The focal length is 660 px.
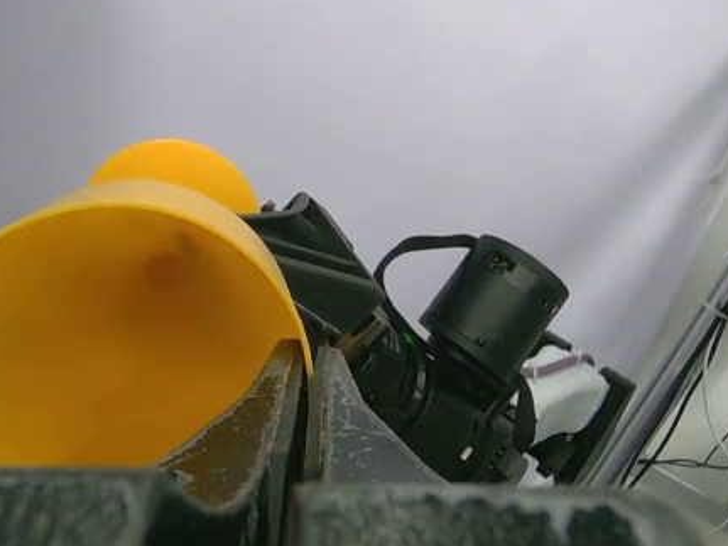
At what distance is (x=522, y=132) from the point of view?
0.772 m

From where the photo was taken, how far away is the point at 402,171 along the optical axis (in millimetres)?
774

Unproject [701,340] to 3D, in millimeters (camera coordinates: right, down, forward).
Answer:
(373, 75, 738)

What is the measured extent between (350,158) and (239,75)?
15.4cm

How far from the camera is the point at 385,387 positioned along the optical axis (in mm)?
297

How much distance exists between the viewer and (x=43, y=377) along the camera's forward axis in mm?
161

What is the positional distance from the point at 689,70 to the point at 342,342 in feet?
2.276

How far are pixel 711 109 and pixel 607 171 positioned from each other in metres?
0.141

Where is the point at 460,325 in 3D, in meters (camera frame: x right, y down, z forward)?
(0.047, 0.026, 0.329)

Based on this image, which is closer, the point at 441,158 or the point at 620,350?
the point at 441,158

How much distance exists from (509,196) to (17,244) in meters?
0.695

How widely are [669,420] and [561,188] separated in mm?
298

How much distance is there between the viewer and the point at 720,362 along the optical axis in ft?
2.989

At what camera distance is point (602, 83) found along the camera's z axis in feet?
2.513

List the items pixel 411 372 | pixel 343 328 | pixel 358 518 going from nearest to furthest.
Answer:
pixel 358 518, pixel 343 328, pixel 411 372

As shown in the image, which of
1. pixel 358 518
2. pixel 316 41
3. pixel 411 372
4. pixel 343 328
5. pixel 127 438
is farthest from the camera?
pixel 316 41

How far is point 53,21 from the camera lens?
708 millimetres

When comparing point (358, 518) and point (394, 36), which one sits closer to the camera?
point (358, 518)

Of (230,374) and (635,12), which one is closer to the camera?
(230,374)

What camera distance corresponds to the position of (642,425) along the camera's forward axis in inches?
30.30

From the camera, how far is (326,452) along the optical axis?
0.083m

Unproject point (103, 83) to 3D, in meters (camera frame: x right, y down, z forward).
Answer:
(-0.289, -0.210, 0.726)
